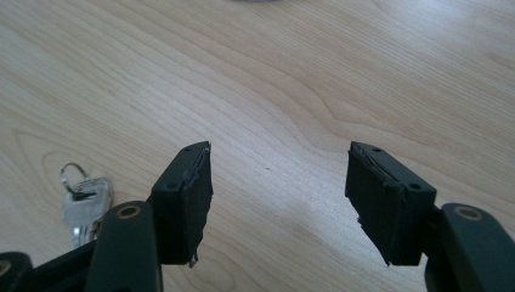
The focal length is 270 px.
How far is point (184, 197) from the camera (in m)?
0.069
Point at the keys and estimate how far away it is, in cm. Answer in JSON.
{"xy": [85, 201], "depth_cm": 14.8}
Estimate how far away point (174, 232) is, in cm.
7.0
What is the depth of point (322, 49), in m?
0.194
